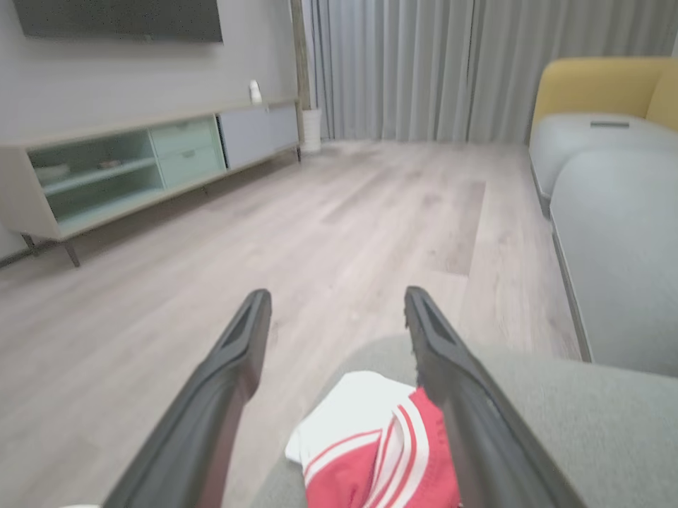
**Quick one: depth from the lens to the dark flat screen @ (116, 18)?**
1.64 m

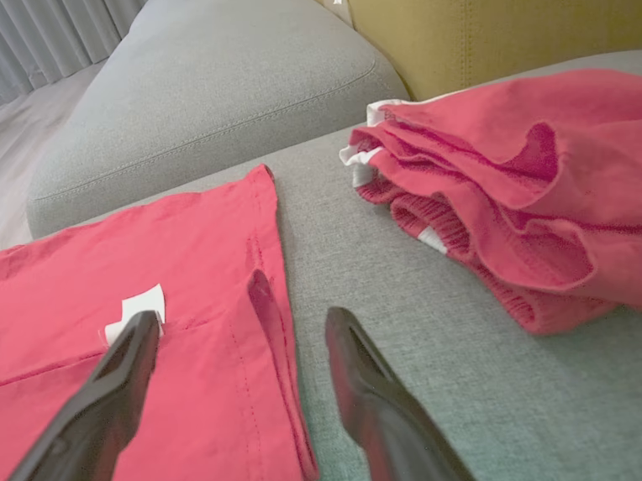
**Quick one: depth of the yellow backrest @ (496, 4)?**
0.45 m

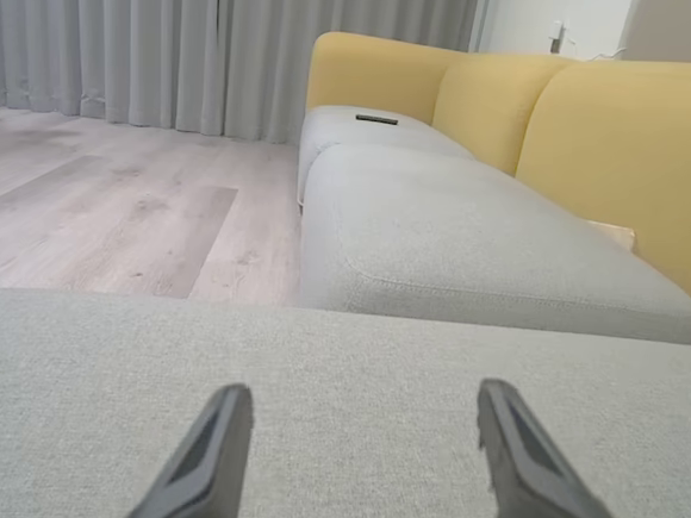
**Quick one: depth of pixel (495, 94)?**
2.04 m

